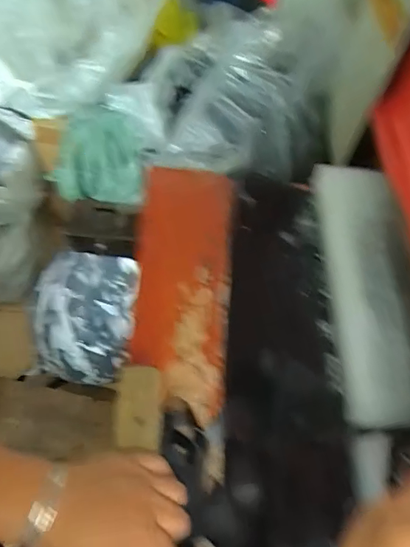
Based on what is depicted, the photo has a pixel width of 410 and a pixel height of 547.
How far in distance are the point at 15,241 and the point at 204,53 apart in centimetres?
84.8

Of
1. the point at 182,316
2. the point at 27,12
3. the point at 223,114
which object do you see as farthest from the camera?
the point at 27,12

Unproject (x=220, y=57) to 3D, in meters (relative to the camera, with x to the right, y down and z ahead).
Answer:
(0.031, -0.423, 0.888)

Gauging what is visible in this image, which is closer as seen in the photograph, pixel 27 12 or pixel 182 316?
pixel 182 316

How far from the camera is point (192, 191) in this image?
0.614 meters

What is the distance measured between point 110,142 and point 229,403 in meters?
0.977

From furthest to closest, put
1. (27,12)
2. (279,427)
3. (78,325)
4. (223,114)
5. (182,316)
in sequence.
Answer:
(78,325) → (27,12) → (223,114) → (182,316) → (279,427)

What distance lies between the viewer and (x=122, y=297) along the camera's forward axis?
114.0 centimetres

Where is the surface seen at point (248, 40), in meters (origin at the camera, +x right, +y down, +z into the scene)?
(0.082, -0.433, 0.844)

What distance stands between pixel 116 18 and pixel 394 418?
0.988 metres

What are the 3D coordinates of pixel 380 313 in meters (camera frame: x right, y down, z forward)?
(0.215, 0.048, 0.571)

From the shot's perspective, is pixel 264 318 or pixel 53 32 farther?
pixel 53 32

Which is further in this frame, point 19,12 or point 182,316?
point 19,12

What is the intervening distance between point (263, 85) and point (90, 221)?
0.378 meters

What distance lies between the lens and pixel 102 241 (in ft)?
2.053

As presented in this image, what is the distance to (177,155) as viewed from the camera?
31.35 inches

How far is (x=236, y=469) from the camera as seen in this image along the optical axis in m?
0.456

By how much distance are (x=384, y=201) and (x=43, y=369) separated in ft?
3.696

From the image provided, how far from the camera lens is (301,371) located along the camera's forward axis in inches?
20.55

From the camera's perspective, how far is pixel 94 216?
2.056 feet

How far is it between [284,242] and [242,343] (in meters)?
0.163

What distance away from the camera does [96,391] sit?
4.579ft

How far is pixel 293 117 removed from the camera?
0.767 m
